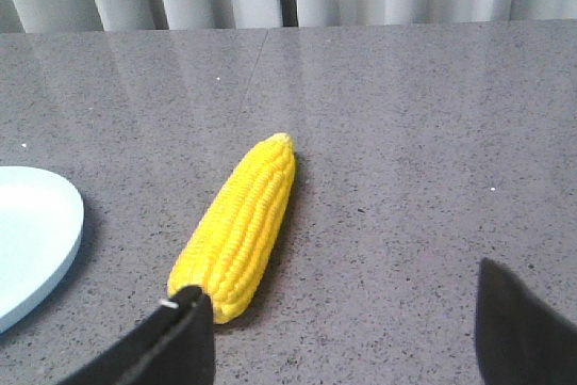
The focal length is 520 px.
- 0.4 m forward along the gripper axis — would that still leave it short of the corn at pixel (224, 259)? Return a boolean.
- False
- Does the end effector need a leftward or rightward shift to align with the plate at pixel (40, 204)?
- Left
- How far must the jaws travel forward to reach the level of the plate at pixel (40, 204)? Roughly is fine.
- 0.28 m
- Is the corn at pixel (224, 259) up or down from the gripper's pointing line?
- Down
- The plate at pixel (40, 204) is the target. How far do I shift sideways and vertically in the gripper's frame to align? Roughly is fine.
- 0.24 m left / 0.09 m down
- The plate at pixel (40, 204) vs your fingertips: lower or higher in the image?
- Higher
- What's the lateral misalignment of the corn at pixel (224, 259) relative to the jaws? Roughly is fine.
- 0.07 m left
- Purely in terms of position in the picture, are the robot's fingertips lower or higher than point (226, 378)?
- Higher
